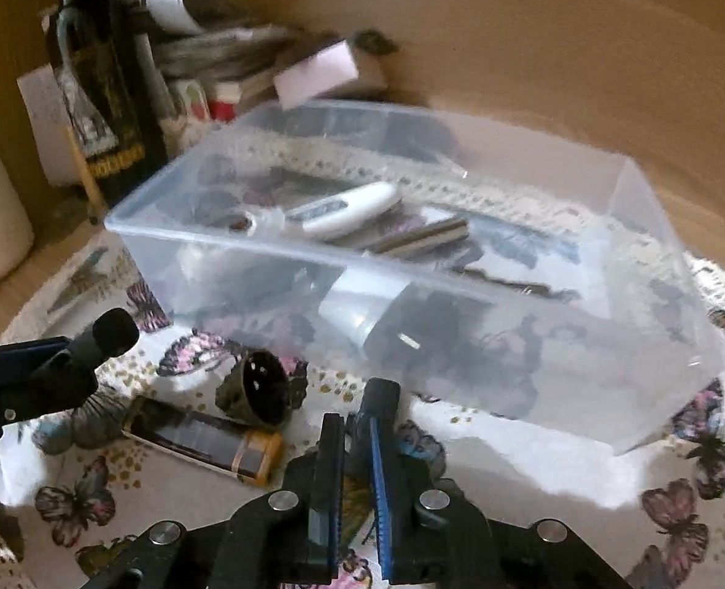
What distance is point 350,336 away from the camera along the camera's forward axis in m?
0.146

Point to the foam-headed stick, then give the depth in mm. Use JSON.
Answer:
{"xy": [113, 331], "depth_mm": 129}

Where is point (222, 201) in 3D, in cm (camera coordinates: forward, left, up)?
(22.8, 8.9, 6.2)

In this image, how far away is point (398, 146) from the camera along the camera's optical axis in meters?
0.253

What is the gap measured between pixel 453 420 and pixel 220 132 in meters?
0.206

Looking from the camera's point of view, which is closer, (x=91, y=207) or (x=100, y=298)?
(x=100, y=298)

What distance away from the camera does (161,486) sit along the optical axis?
0.428 feet

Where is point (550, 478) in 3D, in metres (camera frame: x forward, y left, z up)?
(0.132, -0.080, -0.075)

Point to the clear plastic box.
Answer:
(669, 358)

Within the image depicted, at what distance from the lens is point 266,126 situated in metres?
0.250

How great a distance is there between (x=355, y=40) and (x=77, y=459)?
334 millimetres

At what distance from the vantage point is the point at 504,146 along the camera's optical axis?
8.68 inches

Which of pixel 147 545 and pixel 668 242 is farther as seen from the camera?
pixel 668 242

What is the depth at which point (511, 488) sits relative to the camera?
13.0cm

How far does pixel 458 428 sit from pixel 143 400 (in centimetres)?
14.4

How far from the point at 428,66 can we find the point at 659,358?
29.5 centimetres

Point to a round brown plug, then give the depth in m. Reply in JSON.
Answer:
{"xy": [264, 395], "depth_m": 0.148}

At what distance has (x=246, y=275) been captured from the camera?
137 millimetres

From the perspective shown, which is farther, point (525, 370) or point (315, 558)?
point (525, 370)

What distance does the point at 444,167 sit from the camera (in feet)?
0.852
